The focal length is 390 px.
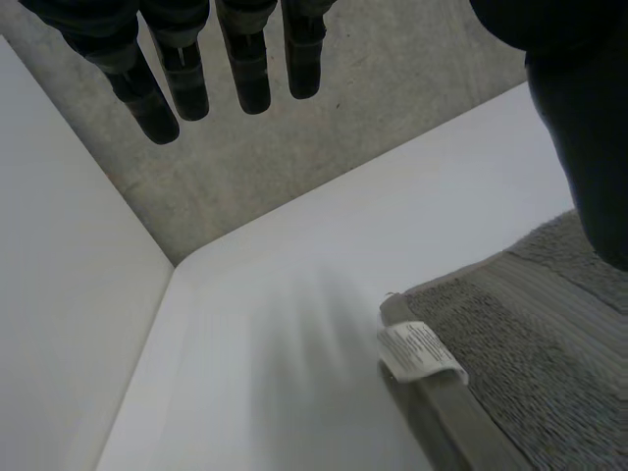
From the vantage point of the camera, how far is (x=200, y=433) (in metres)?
0.282

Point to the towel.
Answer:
(530,363)

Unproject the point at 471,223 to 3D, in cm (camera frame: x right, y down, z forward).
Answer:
(14.4, -1.4, 35.5)

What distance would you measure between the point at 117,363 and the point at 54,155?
0.265 meters

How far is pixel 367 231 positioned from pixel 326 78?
0.268m

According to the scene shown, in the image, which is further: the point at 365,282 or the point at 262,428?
the point at 365,282

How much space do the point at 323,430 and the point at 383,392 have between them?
0.044 m

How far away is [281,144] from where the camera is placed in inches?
23.35

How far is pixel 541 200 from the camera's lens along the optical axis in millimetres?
338

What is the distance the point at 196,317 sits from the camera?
440 mm

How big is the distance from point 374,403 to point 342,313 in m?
0.100

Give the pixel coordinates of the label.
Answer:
(420, 351)

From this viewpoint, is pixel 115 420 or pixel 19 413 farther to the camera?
pixel 115 420

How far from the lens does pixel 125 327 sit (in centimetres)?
42.6

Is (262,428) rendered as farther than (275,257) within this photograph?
No

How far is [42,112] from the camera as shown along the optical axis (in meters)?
0.481

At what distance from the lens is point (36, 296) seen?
331mm

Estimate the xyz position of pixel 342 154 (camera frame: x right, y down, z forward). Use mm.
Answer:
(44, -134, 613)

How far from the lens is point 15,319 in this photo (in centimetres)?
30.0
